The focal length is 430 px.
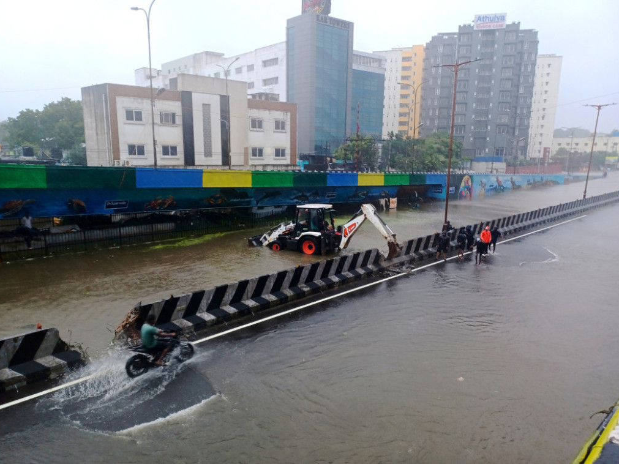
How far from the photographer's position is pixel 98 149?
43924 mm

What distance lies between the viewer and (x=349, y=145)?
60.4 meters

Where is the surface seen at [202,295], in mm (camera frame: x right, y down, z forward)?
(-2952, 1763, 11779)

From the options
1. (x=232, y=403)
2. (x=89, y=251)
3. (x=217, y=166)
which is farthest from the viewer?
(x=217, y=166)

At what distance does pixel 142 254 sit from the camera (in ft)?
68.4

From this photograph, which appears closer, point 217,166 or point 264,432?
point 264,432

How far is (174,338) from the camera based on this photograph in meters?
9.38

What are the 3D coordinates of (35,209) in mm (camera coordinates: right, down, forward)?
(-12922, -1053, 20132)

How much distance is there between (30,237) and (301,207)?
12607 mm

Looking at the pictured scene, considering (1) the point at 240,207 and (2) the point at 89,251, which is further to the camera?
(1) the point at 240,207

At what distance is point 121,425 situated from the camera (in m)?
7.16

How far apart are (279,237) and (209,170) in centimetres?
728

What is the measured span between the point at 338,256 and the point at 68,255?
42.4ft

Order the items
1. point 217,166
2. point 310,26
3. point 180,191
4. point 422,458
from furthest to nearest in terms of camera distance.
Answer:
point 310,26
point 217,166
point 180,191
point 422,458

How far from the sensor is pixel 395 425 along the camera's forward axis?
733 cm

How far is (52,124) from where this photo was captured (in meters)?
62.9

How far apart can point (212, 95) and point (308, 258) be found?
108 feet

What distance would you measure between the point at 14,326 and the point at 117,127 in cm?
3463

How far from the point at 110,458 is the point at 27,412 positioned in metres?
2.31

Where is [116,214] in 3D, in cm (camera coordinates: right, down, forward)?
(-1034, -93, 2285)

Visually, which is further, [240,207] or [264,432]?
[240,207]

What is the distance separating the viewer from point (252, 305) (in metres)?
12.7

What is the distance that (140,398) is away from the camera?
8045mm
